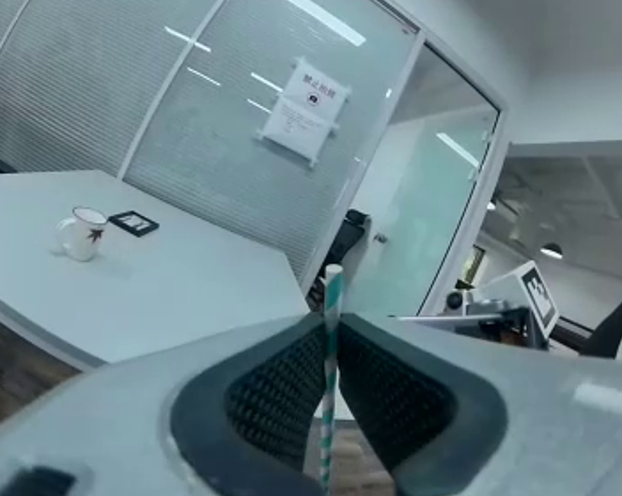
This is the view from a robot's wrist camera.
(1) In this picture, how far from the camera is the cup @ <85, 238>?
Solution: 0.464 m
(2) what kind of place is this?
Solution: an office with glass partitions
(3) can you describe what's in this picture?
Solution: a gripper is holding a striped straw upright in an office, with a white mug on a table and frosted glass walls behind it.
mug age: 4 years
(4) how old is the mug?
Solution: 4 years
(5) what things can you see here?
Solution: a mug, a striped straw, a black-and-white marker, a table, a paper sign, a glass door and gripper fingers
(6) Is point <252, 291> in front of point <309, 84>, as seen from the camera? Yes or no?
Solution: yes
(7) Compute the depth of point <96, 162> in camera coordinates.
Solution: 1.095 m
